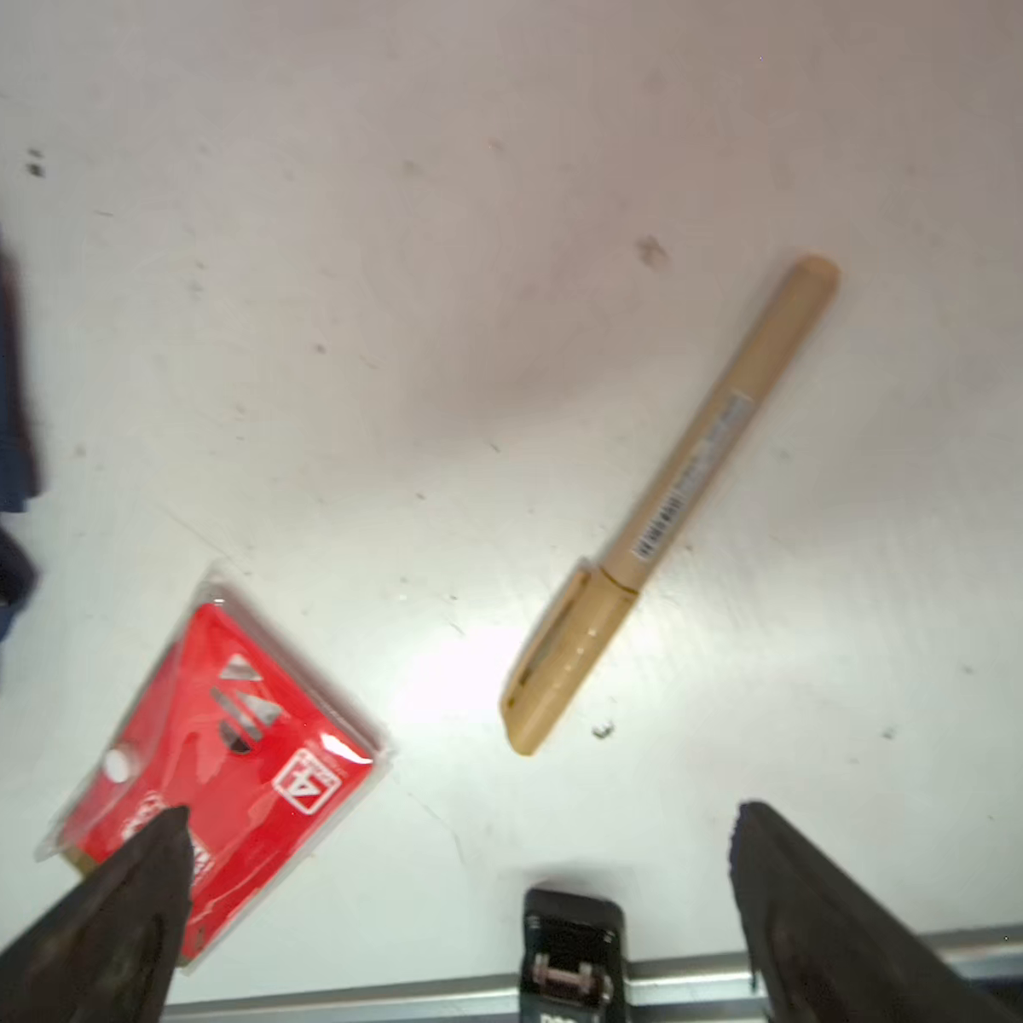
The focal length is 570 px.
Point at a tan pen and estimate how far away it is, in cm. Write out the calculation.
Pixel: (679, 494)
Endpoints: (506, 735), (820, 256)
Size in pixels = √((820 − 506)² + (735 − 256)²) = 573 px
Real size ≈ 14.1 cm
Depth = focal length × real size ÷ size in pixels = 570 × 14.1 ÷ 573 = 14.0 cm
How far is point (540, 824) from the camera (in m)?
0.186
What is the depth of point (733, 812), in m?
0.167
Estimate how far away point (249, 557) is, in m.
0.195
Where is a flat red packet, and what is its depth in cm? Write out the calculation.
Pixel: (225, 761)
Endpoints: (127, 710), (305, 856)
Size in pixels = √((305 − 127)² + (856 − 710)²) = 230 px
Real size ≈ 8.4 cm
Depth = focal length × real size ÷ size in pixels = 570 × 8.4 ÷ 230 = 20.8 cm
